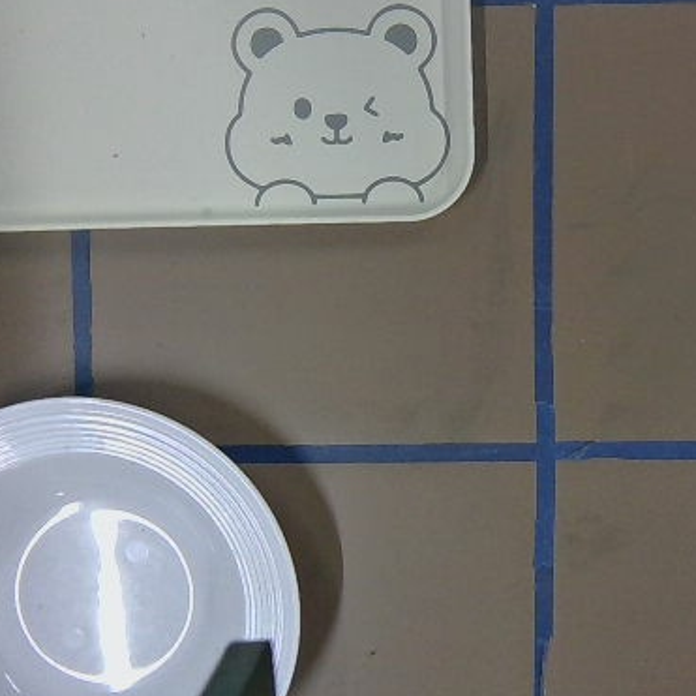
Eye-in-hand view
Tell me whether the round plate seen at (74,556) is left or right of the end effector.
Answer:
left
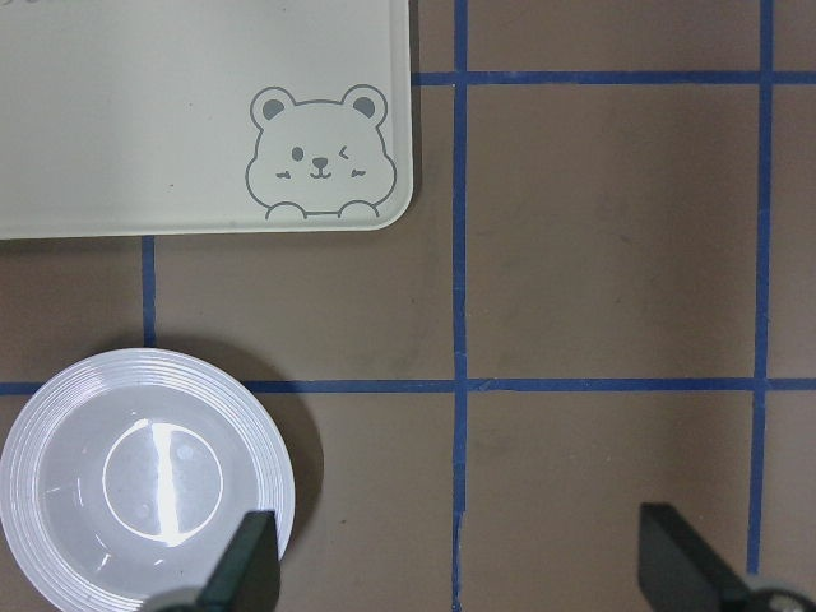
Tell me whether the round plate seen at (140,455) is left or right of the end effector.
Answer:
left
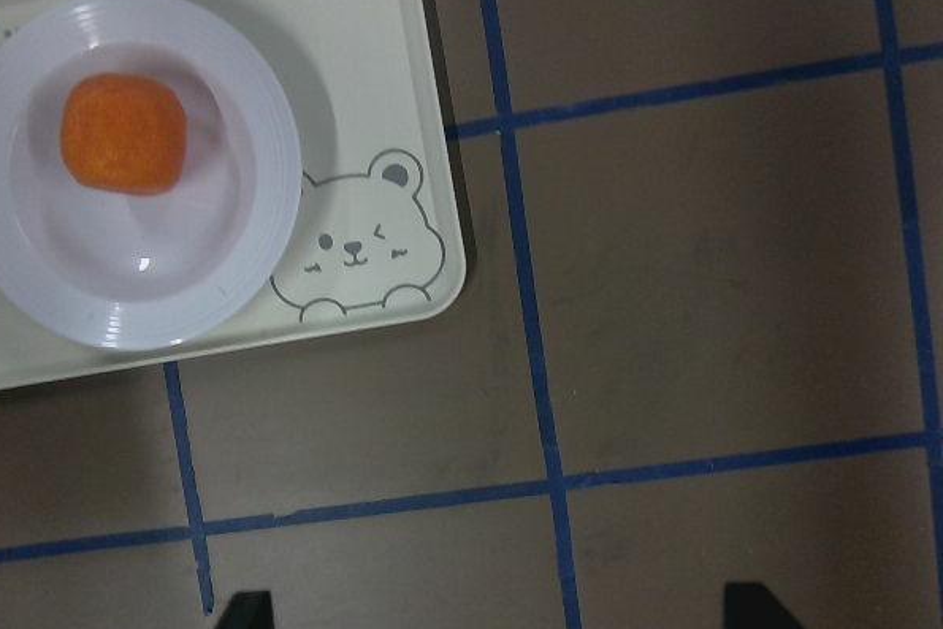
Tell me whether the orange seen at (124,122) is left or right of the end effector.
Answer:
left
